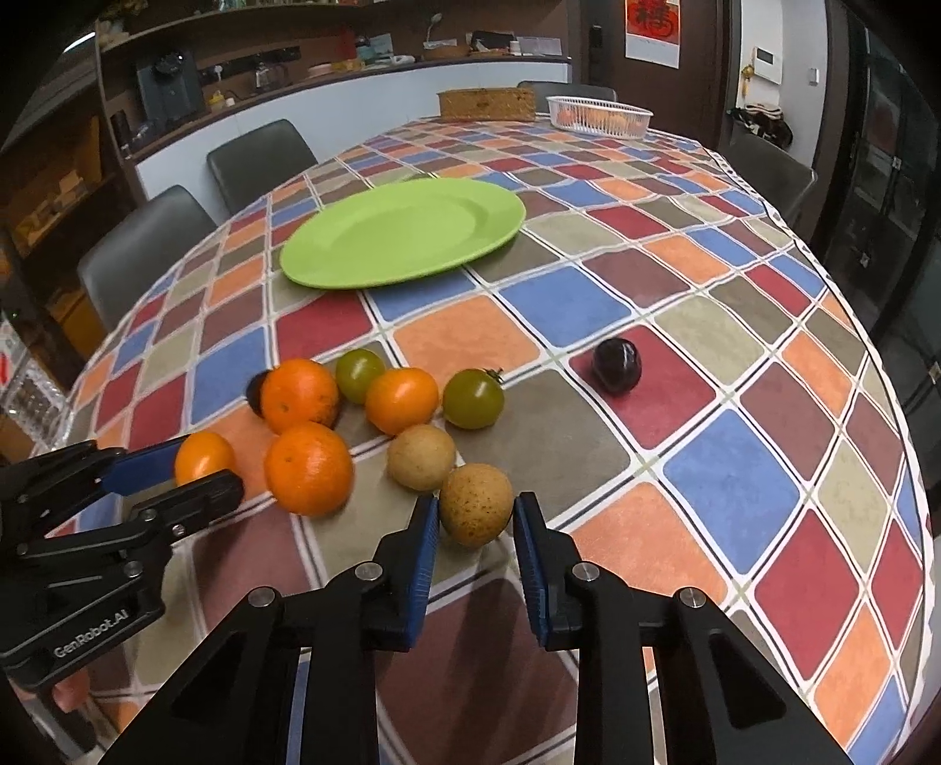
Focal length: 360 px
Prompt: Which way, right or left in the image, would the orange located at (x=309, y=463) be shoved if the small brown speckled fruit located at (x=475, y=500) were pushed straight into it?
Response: Left

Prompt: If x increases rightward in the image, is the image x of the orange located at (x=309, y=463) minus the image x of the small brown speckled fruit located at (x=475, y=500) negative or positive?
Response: Negative

